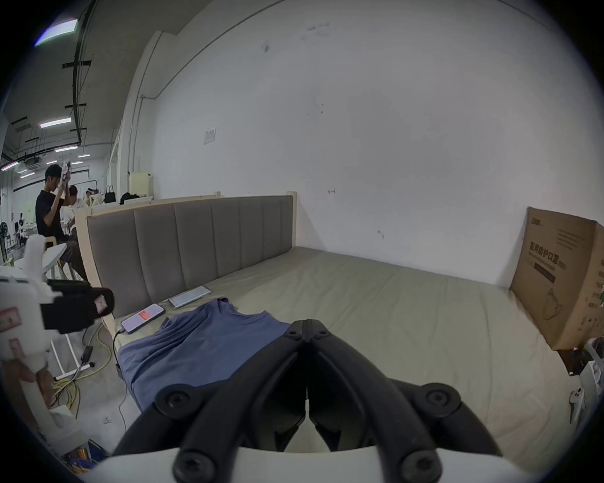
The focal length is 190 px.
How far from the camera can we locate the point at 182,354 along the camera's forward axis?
0.36 m

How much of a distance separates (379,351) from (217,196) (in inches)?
68.24

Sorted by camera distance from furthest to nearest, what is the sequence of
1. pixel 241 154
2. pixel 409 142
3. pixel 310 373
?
1. pixel 241 154
2. pixel 409 142
3. pixel 310 373

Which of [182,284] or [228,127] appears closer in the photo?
[182,284]

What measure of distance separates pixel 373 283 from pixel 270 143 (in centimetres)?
120.0

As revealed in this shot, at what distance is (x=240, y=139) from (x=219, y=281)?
4.191 ft

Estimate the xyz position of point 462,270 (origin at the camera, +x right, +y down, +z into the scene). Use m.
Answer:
(0.918, 0.161, 0.808)

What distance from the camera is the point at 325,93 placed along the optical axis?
3.281ft

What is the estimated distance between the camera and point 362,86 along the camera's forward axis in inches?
34.21

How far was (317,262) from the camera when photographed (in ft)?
3.36

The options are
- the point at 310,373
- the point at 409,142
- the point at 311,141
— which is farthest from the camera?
the point at 311,141

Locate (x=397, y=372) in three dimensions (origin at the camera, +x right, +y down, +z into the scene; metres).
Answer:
(0.226, 0.308, 0.336)

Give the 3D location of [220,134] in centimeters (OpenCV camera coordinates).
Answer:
(-80.4, -105.3, 156.1)

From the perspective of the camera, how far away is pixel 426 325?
0.49 metres

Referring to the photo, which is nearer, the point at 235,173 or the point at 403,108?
the point at 403,108

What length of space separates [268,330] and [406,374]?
1.274 feet

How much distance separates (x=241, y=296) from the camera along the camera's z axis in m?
0.66

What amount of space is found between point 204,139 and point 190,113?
0.67m

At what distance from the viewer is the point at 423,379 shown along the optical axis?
0.977 ft

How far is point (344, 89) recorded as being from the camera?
3.040ft

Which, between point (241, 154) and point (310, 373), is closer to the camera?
point (310, 373)

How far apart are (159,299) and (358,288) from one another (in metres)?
0.80

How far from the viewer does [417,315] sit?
543mm
